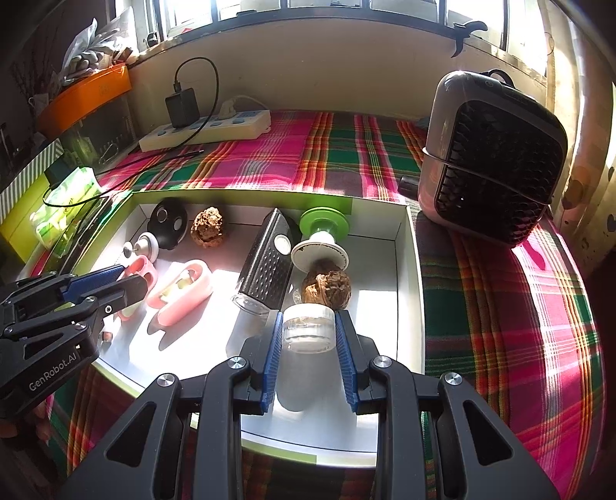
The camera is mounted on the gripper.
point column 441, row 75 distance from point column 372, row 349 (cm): 46.0
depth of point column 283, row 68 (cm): 32.8
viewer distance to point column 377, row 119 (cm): 35.8
